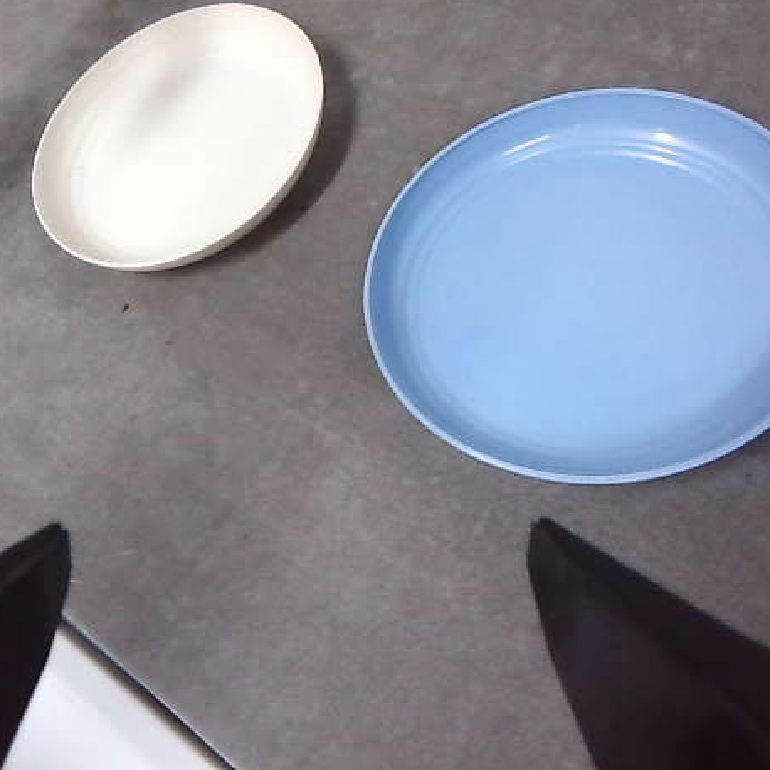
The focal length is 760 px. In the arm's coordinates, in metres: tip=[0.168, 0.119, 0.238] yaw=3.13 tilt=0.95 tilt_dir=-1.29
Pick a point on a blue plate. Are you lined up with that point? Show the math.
Blue plate: pixel (594, 281)
Going straight down, the gripper lands at: (508, 699)
Error right in the image ≈ 0.064 m
Error up in the image ≈ 0.176 m
Image right, in the arm's axes = (cos(yaw), sin(yaw)) = (cos(3.13), sin(3.13)) = (-1.000, 0.012)
Image up, in the arm's axes = (-sin(yaw), cos(yaw)) = (-0.012, -1.000)
Move = error right × image right + error up × image up = 0.064 × (-1.000, 0.012) + 0.176 × (-0.012, -1.000) = (-0.066, -0.175) m
New position = tip + move = (0.168, 0.119) + (-0.066, -0.175) = (0.102, -0.056) m
Distance to move = √((-0.066)² + (-0.175)²) = 0.187 m
Lined up (within 0.02 m)? 0.187 ≥ 0.02, so no
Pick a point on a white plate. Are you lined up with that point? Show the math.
White plate: pixel (179, 140)
Going straight down, the gripper lands at: (508, 699)
Error right in the image ≈ -0.163 m
Error up in the image ≈ 0.339 m
Image right, in the arm's axes = (cos(yaw), sin(yaw)) = (cos(3.13), sin(3.13)) = (-1.000, 0.012)
Image up, in the arm's axes = (-sin(yaw), cos(yaw)) = (-0.012, -1.000)
Move = error right × image right + error up × image up = -0.163 × (-1.000, 0.012) + 0.339 × (-0.012, -1.000) = (0.159, -0.341) m
New position = tip + move = (0.168, 0.119) + (0.159, -0.341) = (0.327, -0.222) m
Distance to move = √(0.159² + (-0.341)²) = 0.376 m
Lined up (within 0.02 m)? 0.376 ≥ 0.02, so no
